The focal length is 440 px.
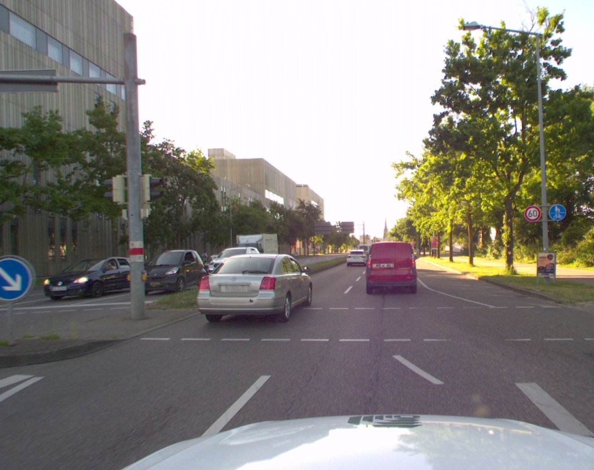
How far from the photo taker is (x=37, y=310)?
14.0m

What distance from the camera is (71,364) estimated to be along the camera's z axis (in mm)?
6936

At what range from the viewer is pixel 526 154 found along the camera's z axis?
18588 millimetres

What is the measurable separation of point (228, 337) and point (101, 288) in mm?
10737

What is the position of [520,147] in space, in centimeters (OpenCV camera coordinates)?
(1012, -392, 1845)

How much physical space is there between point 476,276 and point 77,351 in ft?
62.1

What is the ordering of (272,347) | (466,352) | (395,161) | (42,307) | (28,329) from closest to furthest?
1. (466,352)
2. (272,347)
3. (28,329)
4. (42,307)
5. (395,161)

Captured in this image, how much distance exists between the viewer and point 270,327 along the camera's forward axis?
9070 mm

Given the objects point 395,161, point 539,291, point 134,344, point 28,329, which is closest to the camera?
point 134,344

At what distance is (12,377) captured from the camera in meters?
6.11

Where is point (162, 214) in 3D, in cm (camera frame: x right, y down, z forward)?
(-1110, -164, 4125)

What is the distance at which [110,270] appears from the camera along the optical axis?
17932 mm

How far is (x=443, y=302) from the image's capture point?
11.9 meters

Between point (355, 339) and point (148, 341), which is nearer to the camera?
point (355, 339)

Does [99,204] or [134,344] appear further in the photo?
[99,204]

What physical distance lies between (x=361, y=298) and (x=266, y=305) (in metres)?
5.99

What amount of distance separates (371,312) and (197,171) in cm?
3961

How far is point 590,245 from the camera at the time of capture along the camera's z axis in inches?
888

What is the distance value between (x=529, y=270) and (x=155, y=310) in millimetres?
19912

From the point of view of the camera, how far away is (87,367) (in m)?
6.44

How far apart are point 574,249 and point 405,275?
20751 millimetres

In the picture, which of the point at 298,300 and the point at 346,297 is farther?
the point at 346,297

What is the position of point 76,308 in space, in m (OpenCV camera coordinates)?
(-6.06, 2.09, 13.90)
